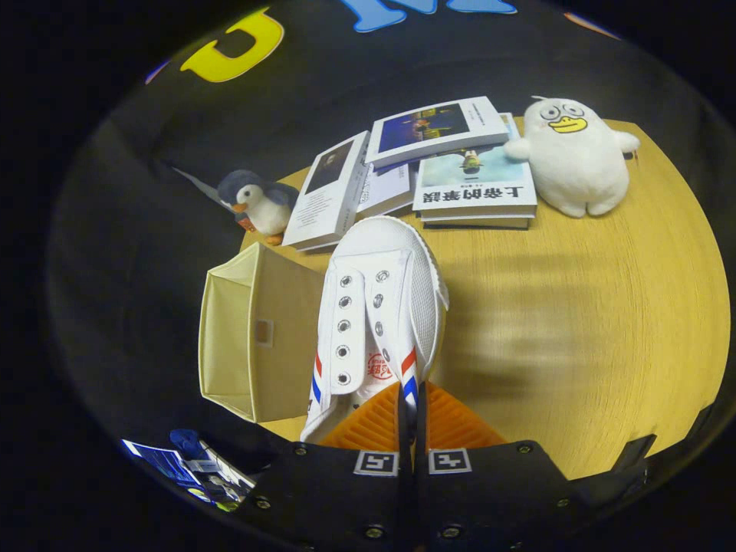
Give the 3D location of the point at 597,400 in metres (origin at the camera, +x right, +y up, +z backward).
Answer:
(0.277, -0.182, -0.175)

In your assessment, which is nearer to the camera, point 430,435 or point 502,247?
point 430,435

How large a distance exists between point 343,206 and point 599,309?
40.8 centimetres

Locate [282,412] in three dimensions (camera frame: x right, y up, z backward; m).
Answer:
(-0.127, -0.207, -0.283)

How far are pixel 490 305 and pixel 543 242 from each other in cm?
12.6

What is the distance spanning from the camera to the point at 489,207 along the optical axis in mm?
274

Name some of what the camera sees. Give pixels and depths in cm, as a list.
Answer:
- white shoe [382,307]: 14.1 cm
- wooden table [589,307]: 22.0 cm

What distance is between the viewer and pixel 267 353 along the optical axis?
11.61 inches

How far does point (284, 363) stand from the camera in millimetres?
314

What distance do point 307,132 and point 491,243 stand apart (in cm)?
60.0

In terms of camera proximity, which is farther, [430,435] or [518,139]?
[518,139]

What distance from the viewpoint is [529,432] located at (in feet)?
0.710

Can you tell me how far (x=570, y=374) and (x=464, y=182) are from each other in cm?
32.4

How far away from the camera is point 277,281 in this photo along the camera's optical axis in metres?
0.343

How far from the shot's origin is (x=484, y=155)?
297 millimetres

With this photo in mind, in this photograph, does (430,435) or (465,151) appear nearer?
(430,435)

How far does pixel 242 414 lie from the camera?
0.269 meters

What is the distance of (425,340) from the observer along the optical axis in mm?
130
